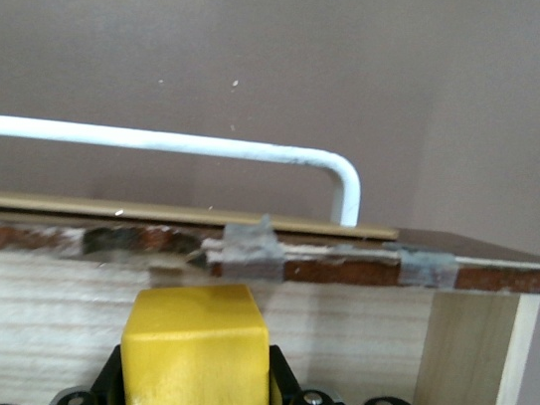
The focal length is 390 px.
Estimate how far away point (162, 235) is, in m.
0.136
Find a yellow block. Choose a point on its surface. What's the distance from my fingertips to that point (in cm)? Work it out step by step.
Where the fingertips would meet: at (198, 361), depth ≈ 16.4 cm
Yellow block: at (194, 341), depth ≈ 12.7 cm
Forward = object depth - fingertip depth = 12.7 - 16.4 = -3.7 cm
Right of the fingertips ≈ 0.1 cm
Down from the fingertips ≈ -2.0 cm
Straight-line distance = sqrt(forward^2 + right^2 + down^2) = sqrt((-3.7)^2 + 0.1^2 + (-2.0)^2) = 4.2 cm
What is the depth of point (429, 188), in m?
0.321
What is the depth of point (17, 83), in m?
0.275
